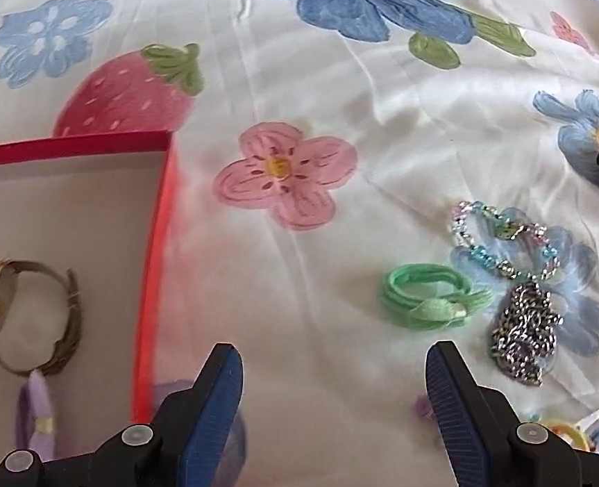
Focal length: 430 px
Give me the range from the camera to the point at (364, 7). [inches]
14.5 inches
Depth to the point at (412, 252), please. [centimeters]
22.6 centimeters
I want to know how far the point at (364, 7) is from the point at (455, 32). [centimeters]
9.4 centimeters
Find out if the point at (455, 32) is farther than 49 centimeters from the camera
no
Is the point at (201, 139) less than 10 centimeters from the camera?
no
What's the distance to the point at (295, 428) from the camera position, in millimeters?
168 millimeters
